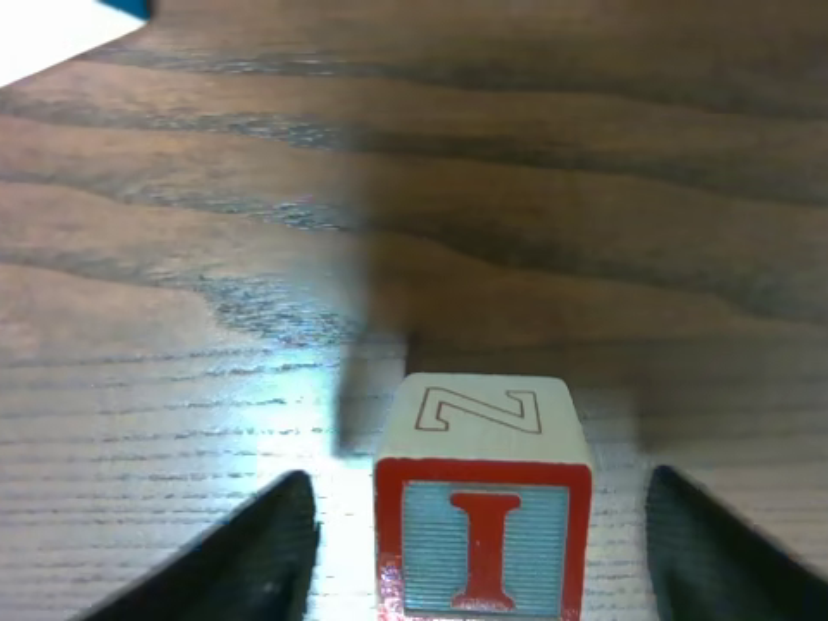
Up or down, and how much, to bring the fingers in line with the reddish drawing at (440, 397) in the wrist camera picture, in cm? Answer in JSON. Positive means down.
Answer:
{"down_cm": -2.0}
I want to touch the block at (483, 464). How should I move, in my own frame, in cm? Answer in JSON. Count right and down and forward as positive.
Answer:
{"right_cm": 0.2, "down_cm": -2.1, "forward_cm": -1.3}
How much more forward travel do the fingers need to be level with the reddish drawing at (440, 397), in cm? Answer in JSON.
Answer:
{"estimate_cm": 0.5}
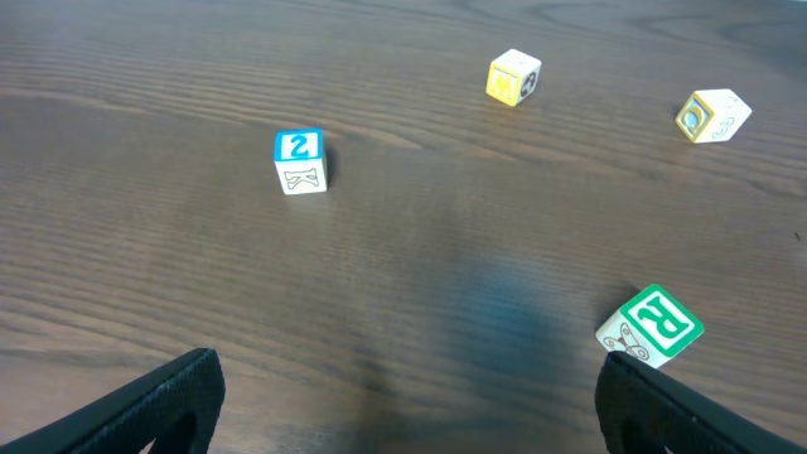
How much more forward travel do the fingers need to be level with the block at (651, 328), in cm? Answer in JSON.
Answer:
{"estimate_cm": 8.0}
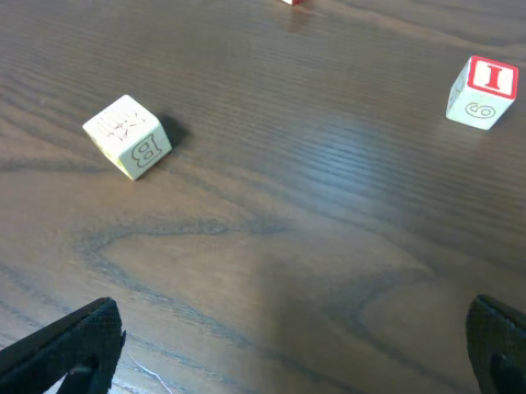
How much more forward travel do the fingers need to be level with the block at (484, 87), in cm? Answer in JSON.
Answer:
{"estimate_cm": 14.8}
